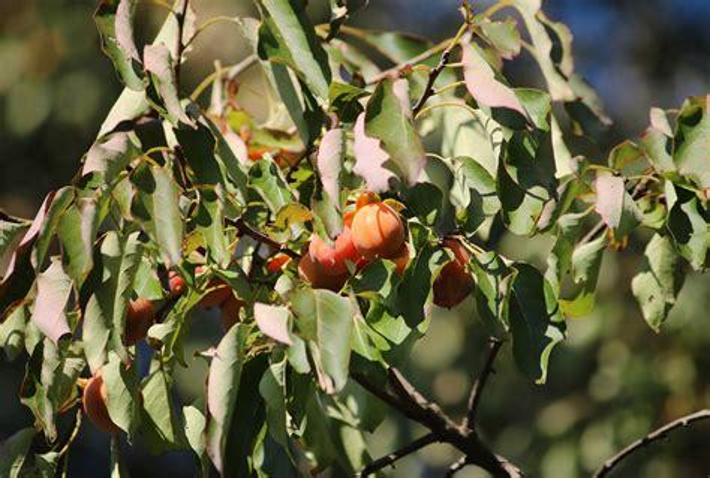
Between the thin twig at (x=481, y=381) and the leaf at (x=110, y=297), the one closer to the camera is the leaf.
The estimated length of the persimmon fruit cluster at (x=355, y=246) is 0.09 metres.
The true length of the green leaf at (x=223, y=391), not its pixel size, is 0.10 metres.
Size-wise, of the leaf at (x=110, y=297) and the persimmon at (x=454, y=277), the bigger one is the leaf.
